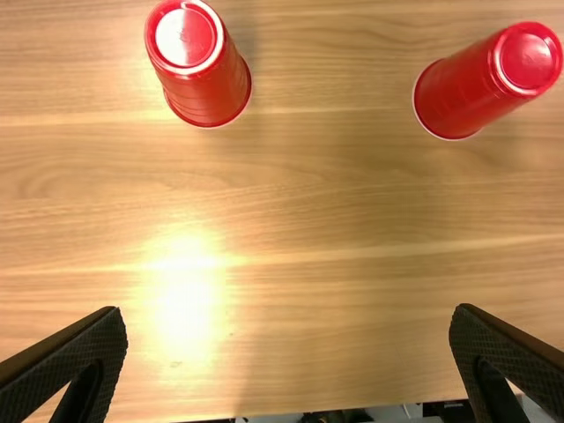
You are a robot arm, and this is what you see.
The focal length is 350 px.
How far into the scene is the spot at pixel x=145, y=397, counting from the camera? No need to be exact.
About 0.38 m

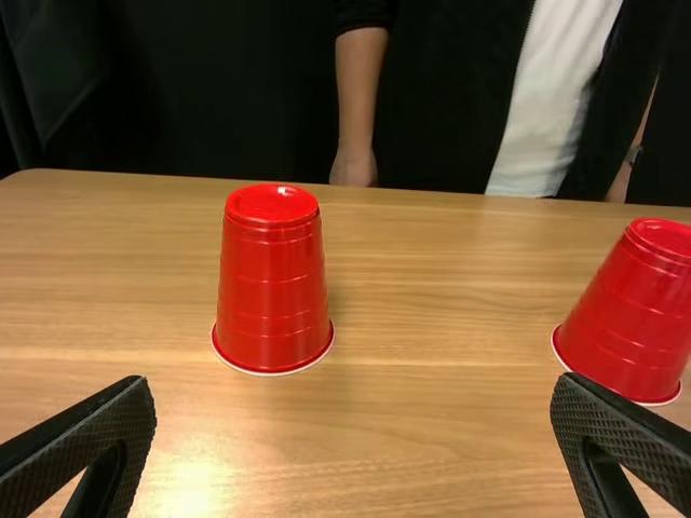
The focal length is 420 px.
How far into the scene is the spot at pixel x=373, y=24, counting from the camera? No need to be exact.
About 0.57 m

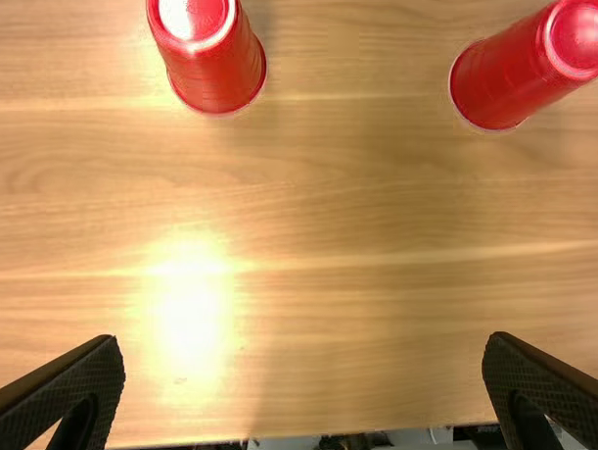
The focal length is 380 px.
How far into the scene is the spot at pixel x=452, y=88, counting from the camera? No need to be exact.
About 0.38 m

